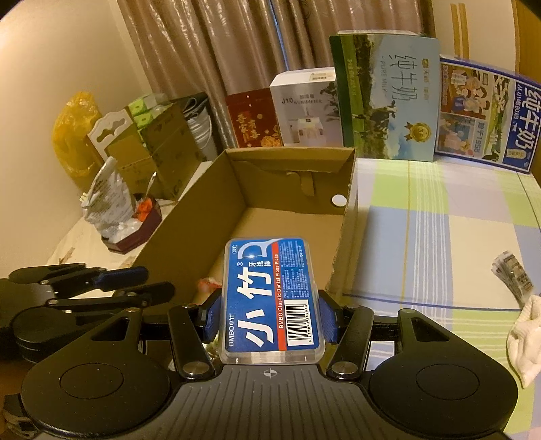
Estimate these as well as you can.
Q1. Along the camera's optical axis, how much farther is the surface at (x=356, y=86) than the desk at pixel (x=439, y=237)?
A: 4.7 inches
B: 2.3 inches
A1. B

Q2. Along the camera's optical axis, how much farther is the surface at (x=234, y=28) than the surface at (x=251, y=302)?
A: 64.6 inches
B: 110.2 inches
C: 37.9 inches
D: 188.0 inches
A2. C

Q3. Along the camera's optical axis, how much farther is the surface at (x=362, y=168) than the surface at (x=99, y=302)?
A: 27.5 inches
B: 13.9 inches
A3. B

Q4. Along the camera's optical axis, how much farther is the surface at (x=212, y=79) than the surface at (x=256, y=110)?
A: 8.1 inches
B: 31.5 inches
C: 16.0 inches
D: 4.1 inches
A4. B

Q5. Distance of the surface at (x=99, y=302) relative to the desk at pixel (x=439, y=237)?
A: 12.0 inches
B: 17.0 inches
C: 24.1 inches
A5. B

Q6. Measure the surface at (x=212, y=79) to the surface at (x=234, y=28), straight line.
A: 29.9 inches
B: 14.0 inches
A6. B

